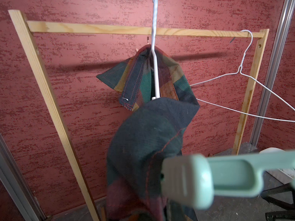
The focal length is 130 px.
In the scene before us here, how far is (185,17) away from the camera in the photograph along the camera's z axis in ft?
1.48

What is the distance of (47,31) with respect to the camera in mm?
212

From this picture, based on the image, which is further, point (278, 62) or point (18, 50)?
point (278, 62)

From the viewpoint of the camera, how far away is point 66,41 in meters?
0.39

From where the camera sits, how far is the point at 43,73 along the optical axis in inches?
8.76

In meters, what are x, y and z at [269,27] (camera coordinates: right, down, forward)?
(0.605, -0.384, 0.578)

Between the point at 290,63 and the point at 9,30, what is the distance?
43.35 inches

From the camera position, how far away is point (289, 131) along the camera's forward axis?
63.9cm

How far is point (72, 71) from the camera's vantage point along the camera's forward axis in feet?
1.38

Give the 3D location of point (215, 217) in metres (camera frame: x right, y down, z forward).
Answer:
(0.261, 0.383, 0.470)

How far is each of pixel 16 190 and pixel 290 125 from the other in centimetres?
122.6

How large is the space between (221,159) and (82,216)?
2.203 ft

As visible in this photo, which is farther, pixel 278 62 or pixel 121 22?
pixel 278 62

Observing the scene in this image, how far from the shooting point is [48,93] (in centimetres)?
23.2

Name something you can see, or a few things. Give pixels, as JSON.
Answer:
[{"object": "mint clothespin", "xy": [228, 175]}]

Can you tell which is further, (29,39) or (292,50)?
(292,50)

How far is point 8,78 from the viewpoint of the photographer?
0.39 m

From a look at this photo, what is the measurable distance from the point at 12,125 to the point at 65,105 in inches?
5.86
